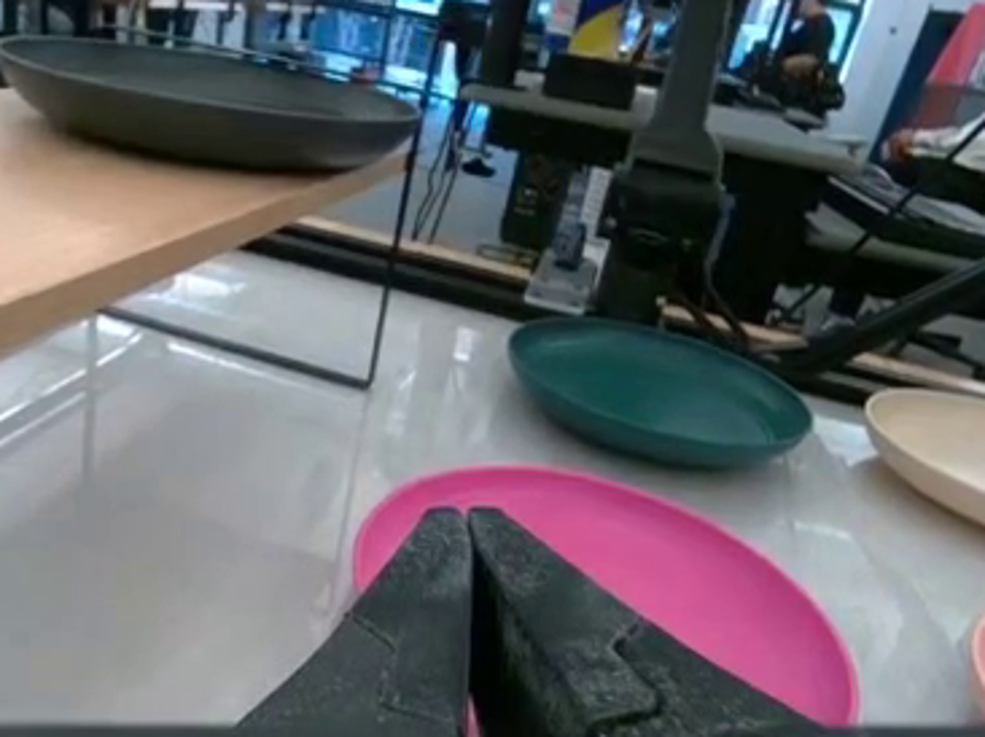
Measured at the fingertips, my distance to the dark charcoal plate at pixel (197, 106) is 10 inches.
